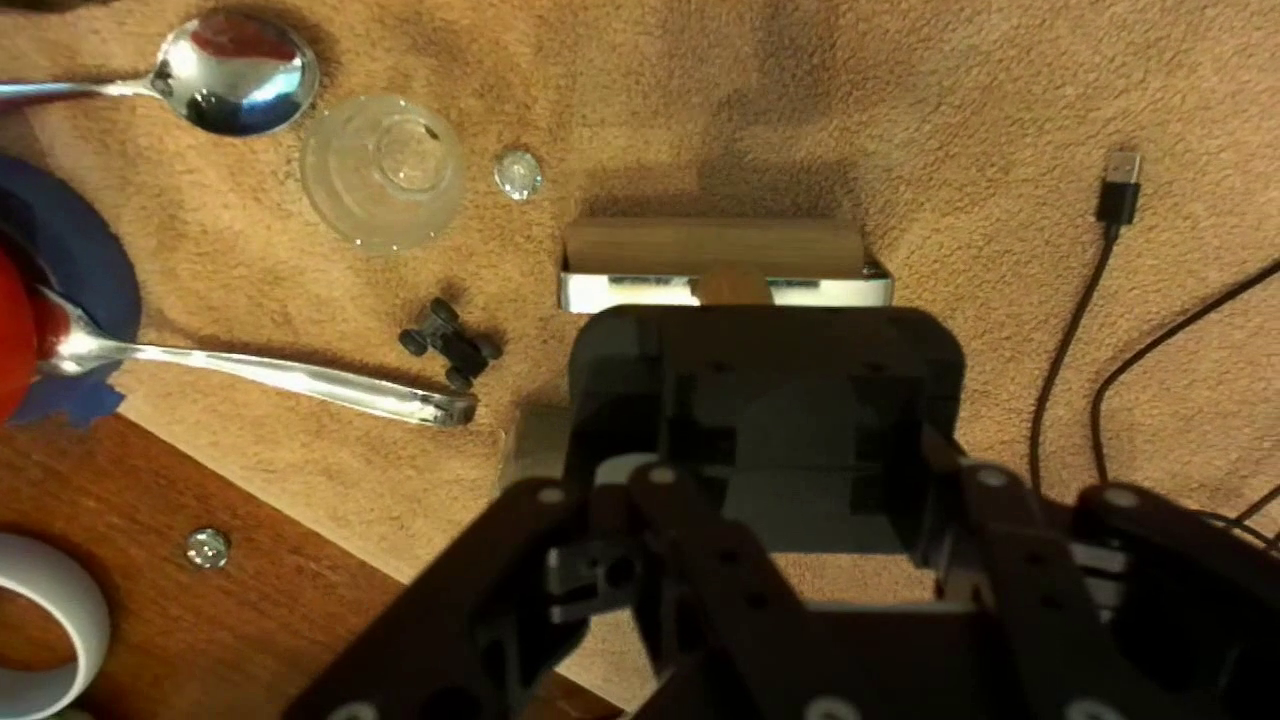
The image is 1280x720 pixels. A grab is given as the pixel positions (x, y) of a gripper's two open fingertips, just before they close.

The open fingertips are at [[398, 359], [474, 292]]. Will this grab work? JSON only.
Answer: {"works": true}

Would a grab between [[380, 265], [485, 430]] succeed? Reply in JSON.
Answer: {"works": false, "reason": "blocked"}

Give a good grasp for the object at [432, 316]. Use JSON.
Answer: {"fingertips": [[396, 360], [484, 303]]}

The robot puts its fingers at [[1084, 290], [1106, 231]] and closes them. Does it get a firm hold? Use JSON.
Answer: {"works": false, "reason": "too_narrow"}

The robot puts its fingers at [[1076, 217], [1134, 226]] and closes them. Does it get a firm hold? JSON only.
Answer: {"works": true}

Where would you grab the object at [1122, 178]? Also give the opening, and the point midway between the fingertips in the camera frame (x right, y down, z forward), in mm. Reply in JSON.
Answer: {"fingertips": [[1071, 253], [1126, 257]], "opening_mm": 26, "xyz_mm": [203, -48, 329]}

